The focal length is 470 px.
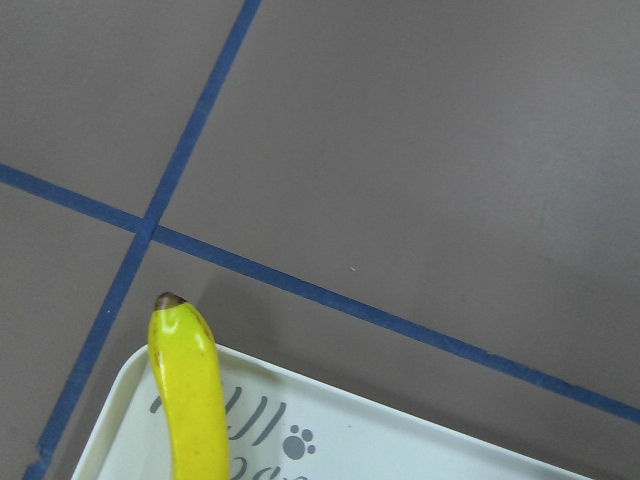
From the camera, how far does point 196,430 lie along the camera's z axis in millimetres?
247

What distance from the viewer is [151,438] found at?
275 mm

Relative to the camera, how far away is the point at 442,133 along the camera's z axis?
0.350 meters

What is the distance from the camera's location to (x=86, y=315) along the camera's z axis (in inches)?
10.99

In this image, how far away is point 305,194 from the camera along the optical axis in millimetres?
320

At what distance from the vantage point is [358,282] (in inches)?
12.54

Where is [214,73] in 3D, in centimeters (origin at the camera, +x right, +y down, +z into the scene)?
(-7.3, -11.6, 31.9)

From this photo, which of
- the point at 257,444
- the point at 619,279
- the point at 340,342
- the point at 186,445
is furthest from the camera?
the point at 619,279

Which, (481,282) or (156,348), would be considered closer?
(156,348)

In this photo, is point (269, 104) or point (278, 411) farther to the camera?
point (269, 104)

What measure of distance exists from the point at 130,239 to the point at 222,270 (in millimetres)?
60

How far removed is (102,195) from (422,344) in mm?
232

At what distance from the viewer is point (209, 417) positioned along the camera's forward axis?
25.0 cm

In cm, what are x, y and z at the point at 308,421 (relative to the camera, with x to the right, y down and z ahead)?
(-0.8, 11.4, 29.6)

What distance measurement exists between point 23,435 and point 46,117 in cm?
19.1

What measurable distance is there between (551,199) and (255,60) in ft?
0.809

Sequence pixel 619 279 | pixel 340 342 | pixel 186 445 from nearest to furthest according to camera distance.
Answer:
pixel 186 445, pixel 340 342, pixel 619 279

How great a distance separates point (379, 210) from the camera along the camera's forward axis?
330 mm

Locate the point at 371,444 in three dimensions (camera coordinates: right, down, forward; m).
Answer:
(0.033, 0.131, 0.301)

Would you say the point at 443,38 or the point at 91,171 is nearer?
the point at 91,171

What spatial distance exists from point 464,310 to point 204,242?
0.612 feet

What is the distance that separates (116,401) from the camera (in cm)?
27.3

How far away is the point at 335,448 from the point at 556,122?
0.985ft
